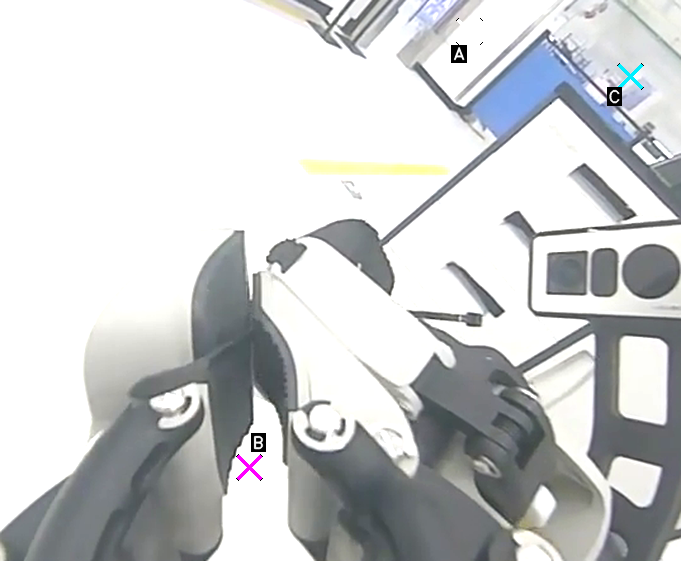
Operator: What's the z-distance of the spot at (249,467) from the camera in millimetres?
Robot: 285 mm
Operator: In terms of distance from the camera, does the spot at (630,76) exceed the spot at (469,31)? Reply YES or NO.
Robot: YES
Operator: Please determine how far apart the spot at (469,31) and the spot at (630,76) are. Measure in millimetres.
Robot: 1536 mm
